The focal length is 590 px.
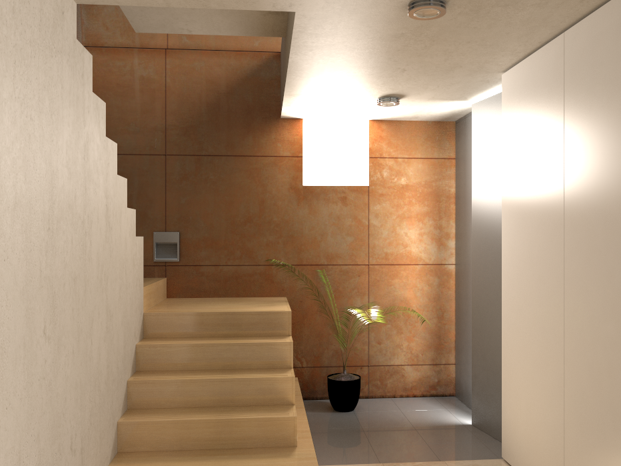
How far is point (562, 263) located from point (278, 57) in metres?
3.27

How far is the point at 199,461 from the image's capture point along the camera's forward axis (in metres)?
3.32

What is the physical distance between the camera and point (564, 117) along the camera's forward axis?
9.87 feet

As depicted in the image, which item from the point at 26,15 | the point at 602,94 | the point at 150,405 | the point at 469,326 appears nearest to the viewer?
the point at 26,15

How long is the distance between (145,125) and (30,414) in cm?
345

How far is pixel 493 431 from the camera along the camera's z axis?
4.28 metres

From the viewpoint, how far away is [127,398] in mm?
3705

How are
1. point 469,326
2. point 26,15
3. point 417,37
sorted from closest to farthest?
point 26,15 → point 417,37 → point 469,326

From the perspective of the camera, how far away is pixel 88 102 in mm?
2911

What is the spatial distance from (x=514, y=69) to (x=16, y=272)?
2.98 meters

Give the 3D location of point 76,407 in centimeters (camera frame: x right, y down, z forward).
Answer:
(-107, 79, 271)

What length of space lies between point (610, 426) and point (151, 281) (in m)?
3.41

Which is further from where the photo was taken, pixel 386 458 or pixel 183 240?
pixel 183 240

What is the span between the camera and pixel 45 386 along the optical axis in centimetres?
233

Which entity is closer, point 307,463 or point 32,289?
point 32,289

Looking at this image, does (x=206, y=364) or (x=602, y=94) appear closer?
(x=602, y=94)

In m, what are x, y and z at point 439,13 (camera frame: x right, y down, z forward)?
(0.59, -1.01, 2.71)

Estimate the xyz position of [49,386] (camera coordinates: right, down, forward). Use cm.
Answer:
(-104, 61, 237)

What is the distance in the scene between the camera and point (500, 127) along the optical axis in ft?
13.8

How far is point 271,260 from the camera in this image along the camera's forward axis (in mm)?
5280

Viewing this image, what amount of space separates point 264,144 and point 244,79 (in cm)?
60

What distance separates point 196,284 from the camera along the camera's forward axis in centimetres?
523

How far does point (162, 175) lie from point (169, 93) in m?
0.72
